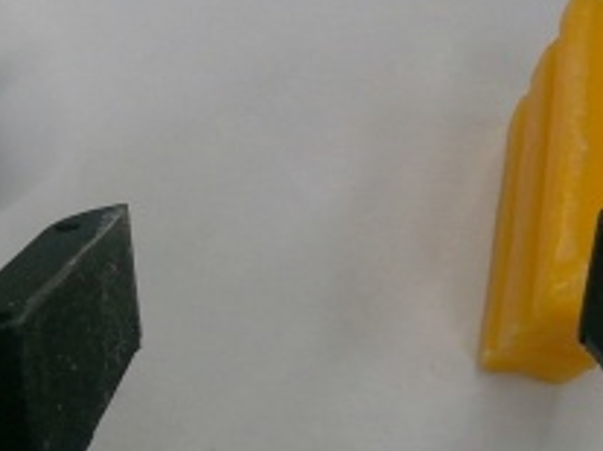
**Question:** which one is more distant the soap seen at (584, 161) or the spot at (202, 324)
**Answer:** the spot at (202, 324)

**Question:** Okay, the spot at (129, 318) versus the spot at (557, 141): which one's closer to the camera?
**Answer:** the spot at (129, 318)

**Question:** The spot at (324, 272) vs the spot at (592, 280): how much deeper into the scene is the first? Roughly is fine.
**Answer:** 12 centimetres

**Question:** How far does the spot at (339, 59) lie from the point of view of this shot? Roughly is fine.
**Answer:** 27 centimetres

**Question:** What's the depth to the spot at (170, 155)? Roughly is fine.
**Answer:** 25 centimetres

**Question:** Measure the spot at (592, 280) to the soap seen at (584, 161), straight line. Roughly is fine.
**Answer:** 7 centimetres

